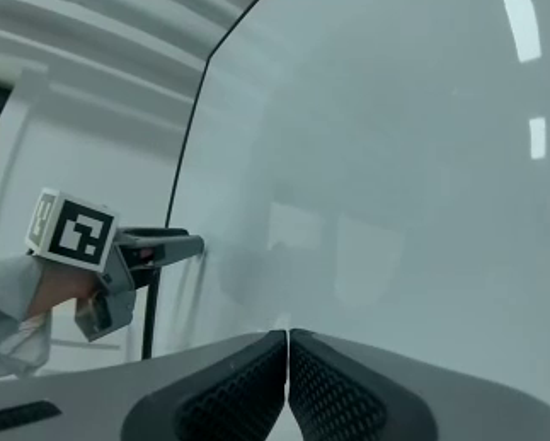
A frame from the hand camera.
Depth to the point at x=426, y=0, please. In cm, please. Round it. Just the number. 14
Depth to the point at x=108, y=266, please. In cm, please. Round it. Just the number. 24
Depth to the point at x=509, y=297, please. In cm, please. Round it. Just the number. 9
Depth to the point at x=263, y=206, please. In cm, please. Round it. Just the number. 26
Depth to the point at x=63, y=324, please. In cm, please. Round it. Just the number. 86
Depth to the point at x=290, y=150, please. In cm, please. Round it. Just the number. 24
